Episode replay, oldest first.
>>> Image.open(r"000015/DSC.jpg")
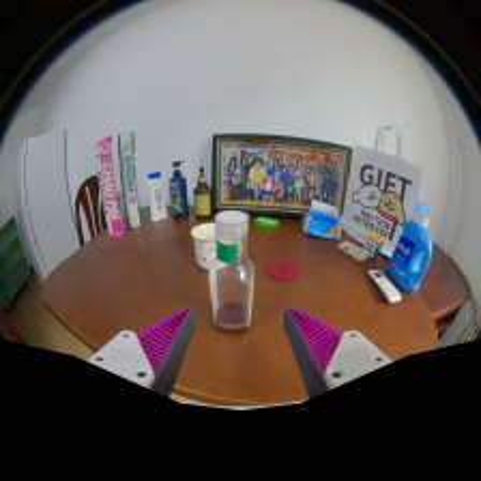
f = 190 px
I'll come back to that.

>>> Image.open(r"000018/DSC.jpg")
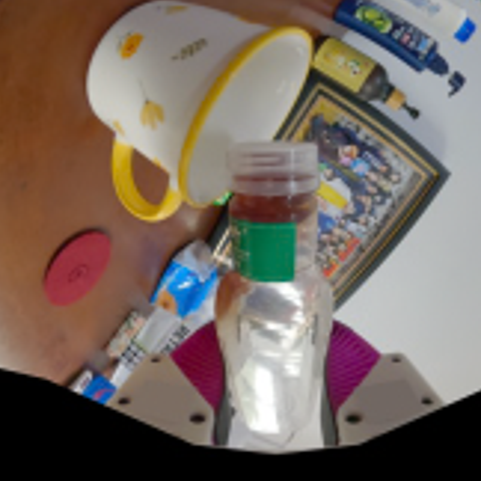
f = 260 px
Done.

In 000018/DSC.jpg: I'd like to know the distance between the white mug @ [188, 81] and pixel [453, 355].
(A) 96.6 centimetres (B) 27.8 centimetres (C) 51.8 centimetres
(A) 96.6 centimetres

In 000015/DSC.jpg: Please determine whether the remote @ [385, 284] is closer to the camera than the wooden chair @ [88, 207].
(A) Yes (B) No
(A) Yes

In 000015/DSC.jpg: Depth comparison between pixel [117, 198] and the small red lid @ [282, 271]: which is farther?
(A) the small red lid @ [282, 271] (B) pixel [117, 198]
(B) pixel [117, 198]

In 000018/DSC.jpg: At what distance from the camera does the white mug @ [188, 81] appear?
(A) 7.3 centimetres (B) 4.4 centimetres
(A) 7.3 centimetres

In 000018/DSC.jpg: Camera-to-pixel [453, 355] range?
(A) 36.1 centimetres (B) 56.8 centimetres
(B) 56.8 centimetres

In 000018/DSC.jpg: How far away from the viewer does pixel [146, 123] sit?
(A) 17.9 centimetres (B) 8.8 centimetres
(B) 8.8 centimetres

